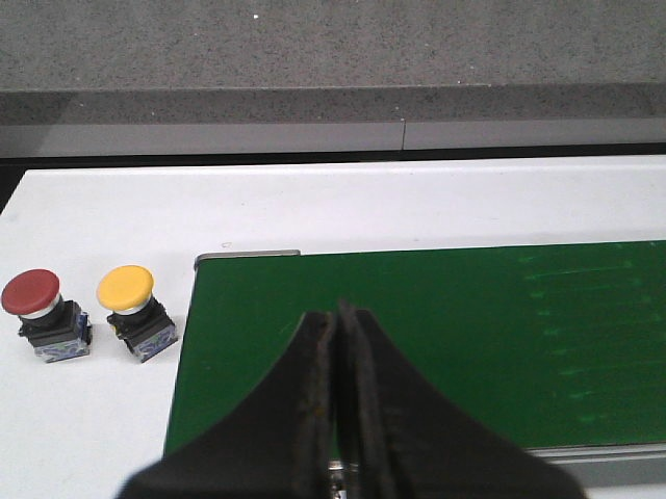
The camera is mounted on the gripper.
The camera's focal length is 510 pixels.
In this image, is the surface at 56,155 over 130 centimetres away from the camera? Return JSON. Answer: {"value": false}
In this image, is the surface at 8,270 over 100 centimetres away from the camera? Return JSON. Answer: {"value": false}
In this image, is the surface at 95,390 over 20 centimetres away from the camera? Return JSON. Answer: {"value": true}
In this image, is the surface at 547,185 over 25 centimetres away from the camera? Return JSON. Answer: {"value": true}
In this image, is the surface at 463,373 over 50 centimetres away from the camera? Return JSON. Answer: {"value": false}
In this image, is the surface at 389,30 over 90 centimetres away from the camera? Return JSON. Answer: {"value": false}
